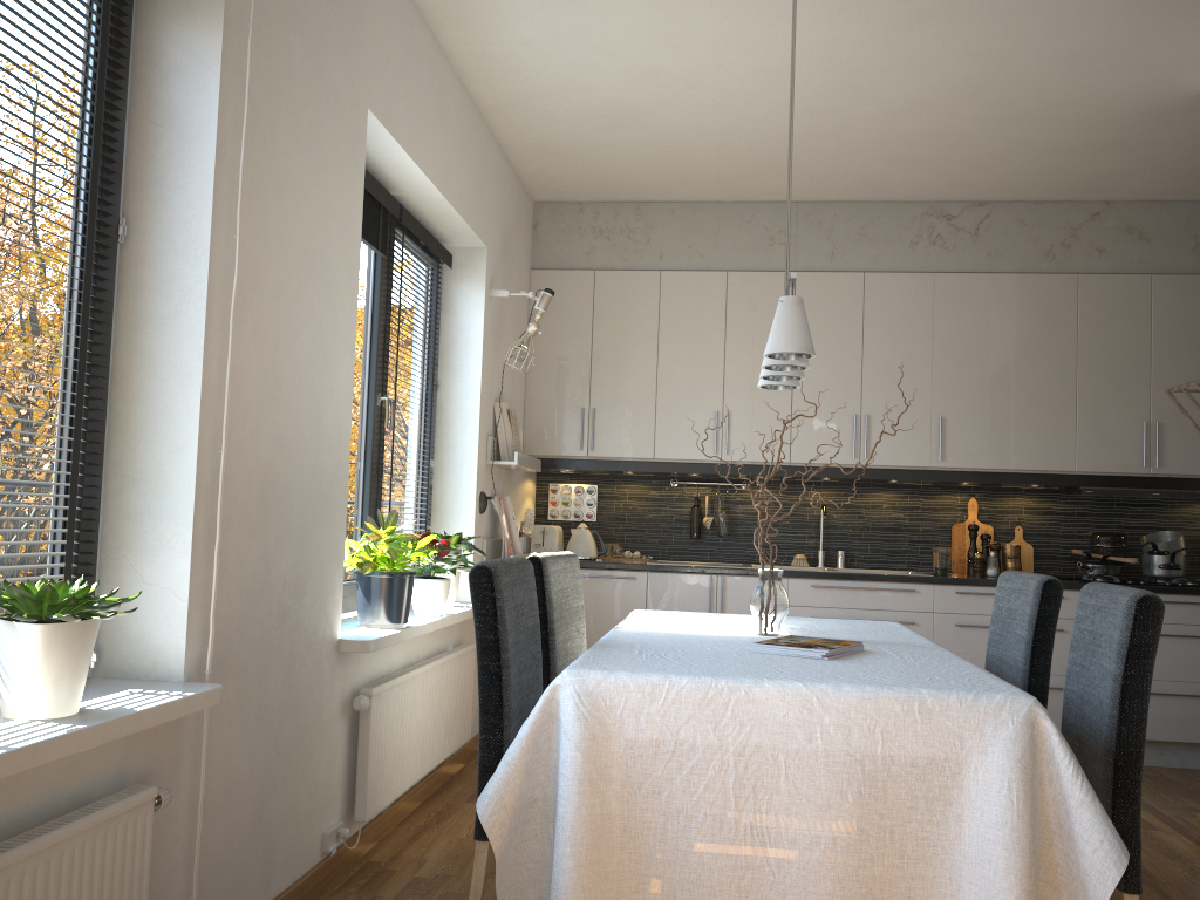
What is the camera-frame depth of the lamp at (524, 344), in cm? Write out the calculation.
Edge pixels: (522, 291), (522, 373)
Real size parallel to the image plane ~ 37.1 cm
Apparent size = 373 - 291 = 82 px
Focal length ~ 1040 px
Depth = focal length * real size / apparent size = 1040 * 37.1 / 82 = 470.5 cm
